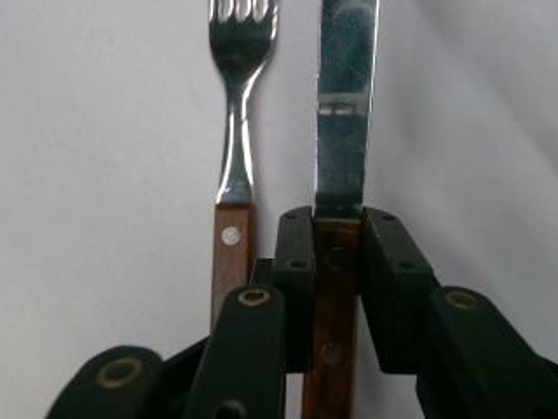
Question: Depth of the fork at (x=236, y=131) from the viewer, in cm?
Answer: around 13 cm

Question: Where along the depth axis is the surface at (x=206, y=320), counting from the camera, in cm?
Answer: around 13 cm

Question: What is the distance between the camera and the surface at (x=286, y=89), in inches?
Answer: around 5 in

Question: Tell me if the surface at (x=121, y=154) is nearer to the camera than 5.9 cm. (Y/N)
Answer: N

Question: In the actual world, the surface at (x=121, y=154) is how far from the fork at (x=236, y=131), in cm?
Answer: around 4 cm

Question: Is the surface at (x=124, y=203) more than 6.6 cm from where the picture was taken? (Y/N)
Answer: Y

